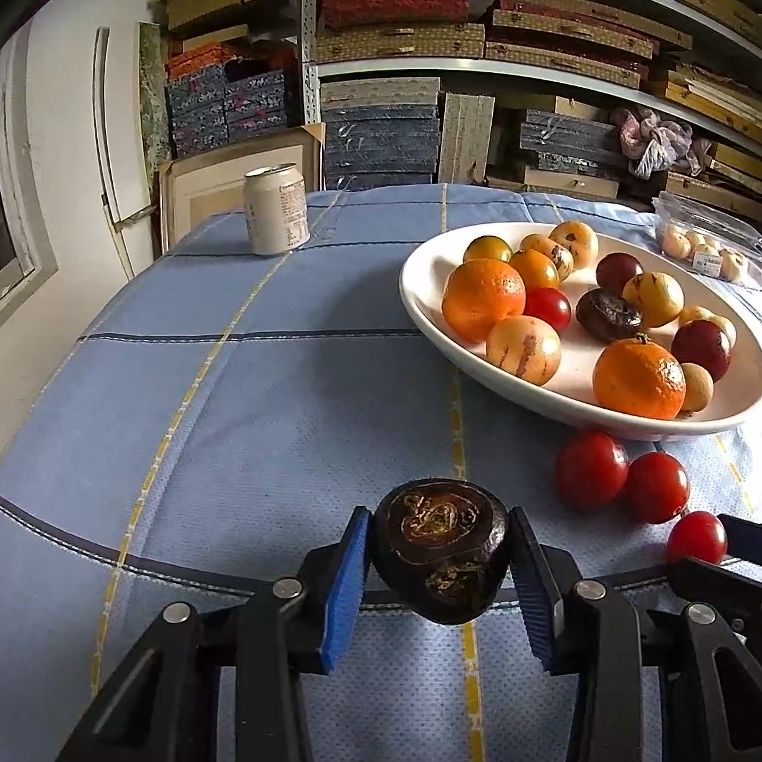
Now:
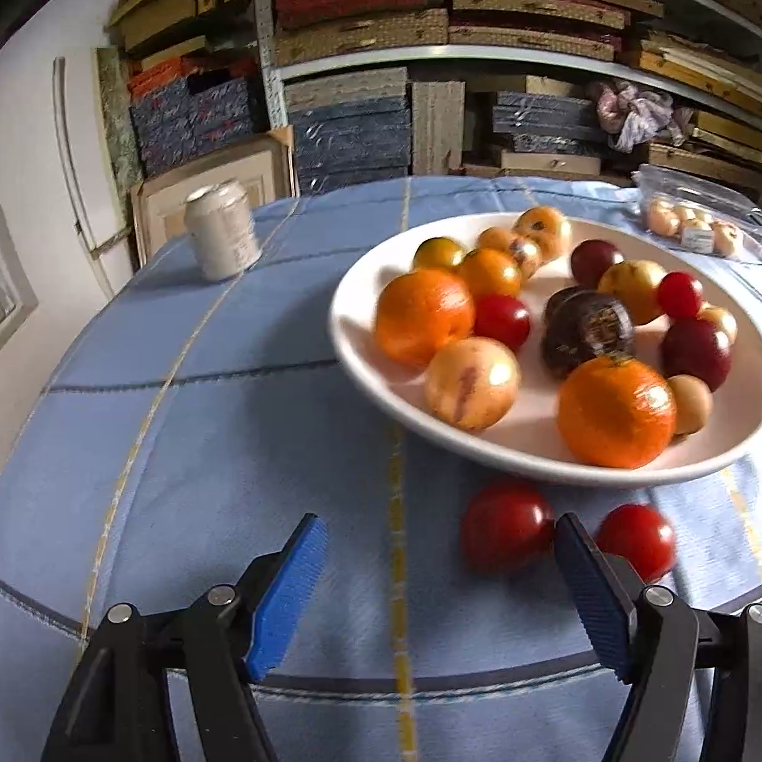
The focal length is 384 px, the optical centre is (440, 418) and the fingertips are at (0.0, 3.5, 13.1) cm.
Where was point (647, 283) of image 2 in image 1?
[665, 291]
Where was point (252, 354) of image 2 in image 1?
[311, 318]
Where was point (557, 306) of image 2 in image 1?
[588, 302]
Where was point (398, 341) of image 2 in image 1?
[466, 312]
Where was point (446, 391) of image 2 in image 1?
[509, 353]
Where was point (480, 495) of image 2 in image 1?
[537, 434]
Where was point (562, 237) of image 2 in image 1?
[591, 249]
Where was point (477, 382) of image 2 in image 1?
[536, 347]
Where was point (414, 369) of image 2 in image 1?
[469, 339]
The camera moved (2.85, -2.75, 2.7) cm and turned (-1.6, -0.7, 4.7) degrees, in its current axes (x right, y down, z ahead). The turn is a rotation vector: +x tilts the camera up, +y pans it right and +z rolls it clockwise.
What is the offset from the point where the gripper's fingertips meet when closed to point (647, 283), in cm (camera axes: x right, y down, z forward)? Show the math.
Match in image 1: (665, 291)
Lens distortion: too large to triangulate
Depth: about 18.2 cm
Right of the camera: about 11.6 cm
Down from the camera: about -7.6 cm
Offset = (right, down, depth) - fingertips = (11.6, -7.6, 18.2) - (0.0, 3.5, 13.1) = (11.6, -11.1, 5.1) cm
Would the fingertips close on that exact spot? no
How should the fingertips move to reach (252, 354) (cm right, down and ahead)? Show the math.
Match in image 1: (311, 318)
Lens distortion: too large to triangulate
Depth: about 22.2 cm
Right of the camera: about -12.0 cm
Down from the camera: about -4.1 cm
Offset = (right, down, depth) - fingertips = (-12.0, -4.1, 22.2) - (0.0, 3.5, 13.1) = (-12.0, -7.6, 9.1) cm
Would the fingertips close on that exact spot? no
